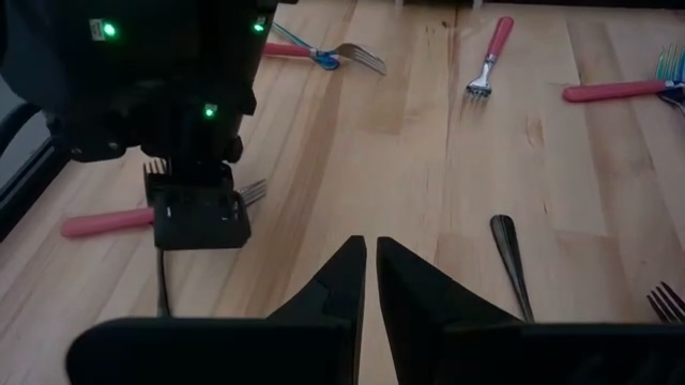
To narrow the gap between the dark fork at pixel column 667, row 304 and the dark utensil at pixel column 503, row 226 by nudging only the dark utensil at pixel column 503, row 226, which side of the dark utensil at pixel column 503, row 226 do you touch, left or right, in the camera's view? left
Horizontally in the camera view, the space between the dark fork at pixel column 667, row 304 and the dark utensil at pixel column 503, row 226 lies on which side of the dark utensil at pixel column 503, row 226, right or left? right
